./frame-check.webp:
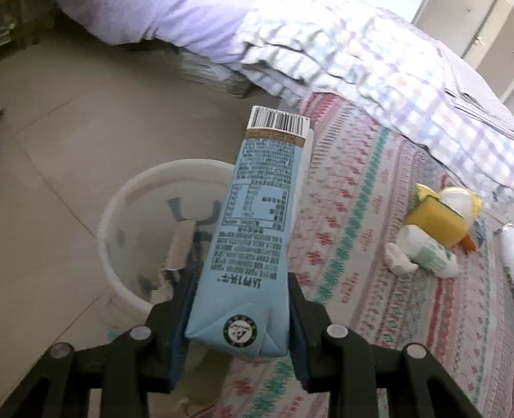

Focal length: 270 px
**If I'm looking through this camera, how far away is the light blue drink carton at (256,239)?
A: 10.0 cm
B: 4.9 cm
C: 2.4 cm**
A

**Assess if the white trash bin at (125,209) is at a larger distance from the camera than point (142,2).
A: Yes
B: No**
B

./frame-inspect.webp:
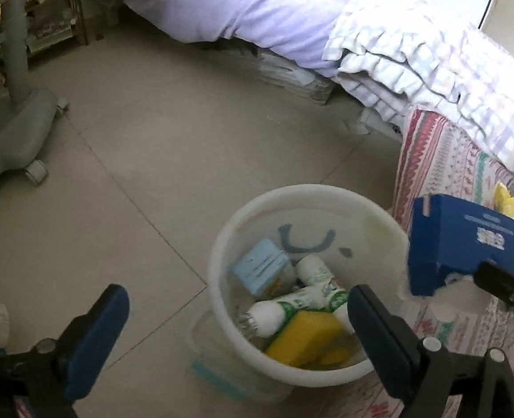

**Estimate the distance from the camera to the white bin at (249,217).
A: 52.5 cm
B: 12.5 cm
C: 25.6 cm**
C

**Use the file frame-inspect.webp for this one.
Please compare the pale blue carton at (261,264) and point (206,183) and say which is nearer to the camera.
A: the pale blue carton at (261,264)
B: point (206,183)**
A

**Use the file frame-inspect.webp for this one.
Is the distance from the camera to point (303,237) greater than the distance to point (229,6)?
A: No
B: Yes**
A

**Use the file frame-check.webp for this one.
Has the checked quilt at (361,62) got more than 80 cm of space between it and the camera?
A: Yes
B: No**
B

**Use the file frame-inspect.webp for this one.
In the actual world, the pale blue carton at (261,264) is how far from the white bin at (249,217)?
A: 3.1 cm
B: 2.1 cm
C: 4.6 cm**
C

